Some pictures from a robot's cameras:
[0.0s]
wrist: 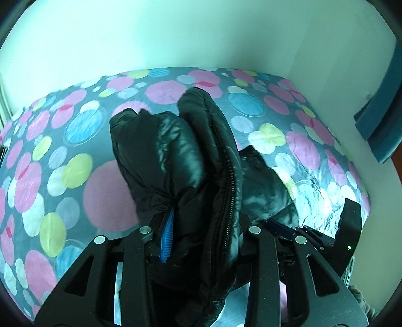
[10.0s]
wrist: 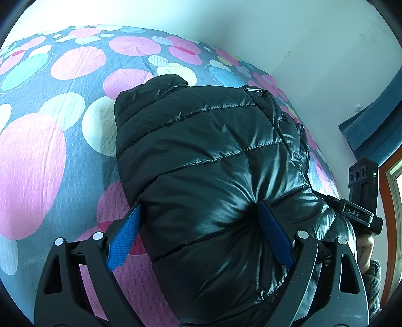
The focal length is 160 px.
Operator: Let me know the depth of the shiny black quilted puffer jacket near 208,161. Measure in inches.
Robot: 4.4
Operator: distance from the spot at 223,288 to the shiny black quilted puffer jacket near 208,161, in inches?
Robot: 3.5
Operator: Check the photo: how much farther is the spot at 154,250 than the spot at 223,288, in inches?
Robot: 1.1
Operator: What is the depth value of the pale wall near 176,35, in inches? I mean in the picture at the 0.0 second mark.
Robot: 20.2
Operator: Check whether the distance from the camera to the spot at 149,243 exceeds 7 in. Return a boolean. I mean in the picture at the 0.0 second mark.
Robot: false
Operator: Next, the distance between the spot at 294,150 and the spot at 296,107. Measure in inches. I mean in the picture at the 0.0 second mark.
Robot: 13.6
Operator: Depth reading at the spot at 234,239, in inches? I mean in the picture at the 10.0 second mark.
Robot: 3.7
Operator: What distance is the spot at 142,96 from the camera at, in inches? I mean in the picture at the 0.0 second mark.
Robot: 19.0
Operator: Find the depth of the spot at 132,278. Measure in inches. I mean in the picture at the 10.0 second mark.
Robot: 4.0
